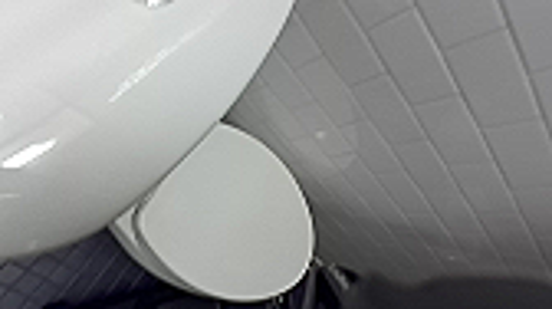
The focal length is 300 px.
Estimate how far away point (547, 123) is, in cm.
41.2
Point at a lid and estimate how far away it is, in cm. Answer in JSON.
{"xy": [231, 215], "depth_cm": 67.6}
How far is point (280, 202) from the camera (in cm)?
76.4
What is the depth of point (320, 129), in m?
0.651
